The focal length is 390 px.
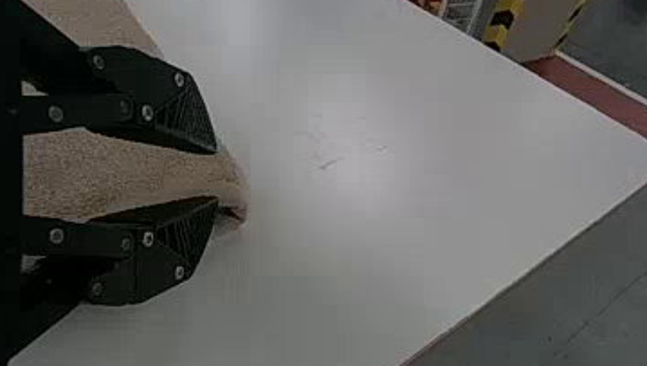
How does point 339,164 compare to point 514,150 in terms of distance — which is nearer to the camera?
point 339,164

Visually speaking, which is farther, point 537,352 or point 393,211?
point 537,352

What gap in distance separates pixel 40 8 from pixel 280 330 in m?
0.389

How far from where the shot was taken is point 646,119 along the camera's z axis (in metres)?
2.173

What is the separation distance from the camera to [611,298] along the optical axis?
1.198 metres

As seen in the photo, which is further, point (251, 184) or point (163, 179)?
point (251, 184)

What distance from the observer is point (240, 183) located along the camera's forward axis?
0.792ft

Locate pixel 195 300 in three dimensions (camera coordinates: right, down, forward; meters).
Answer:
(-0.063, 0.058, 0.198)

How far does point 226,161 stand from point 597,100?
8.993ft

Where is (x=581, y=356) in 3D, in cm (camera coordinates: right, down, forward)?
(71.8, 48.3, 104.7)

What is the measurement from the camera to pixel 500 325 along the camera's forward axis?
3.582ft

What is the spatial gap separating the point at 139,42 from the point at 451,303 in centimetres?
33.7

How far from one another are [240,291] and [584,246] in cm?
152.4

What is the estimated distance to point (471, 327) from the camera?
3.564ft

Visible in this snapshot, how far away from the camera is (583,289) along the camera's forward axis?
3.968ft

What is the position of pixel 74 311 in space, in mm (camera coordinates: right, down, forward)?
(-114, 59, 188)

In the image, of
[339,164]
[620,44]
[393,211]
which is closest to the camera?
[393,211]

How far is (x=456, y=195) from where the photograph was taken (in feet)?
0.903

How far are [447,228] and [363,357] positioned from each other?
105mm

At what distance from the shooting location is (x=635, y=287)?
1237mm

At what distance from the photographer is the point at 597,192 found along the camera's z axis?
0.980 ft

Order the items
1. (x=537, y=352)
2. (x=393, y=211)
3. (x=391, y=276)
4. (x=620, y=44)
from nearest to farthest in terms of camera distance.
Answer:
(x=391, y=276)
(x=393, y=211)
(x=537, y=352)
(x=620, y=44)

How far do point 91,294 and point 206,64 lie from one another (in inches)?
10.99
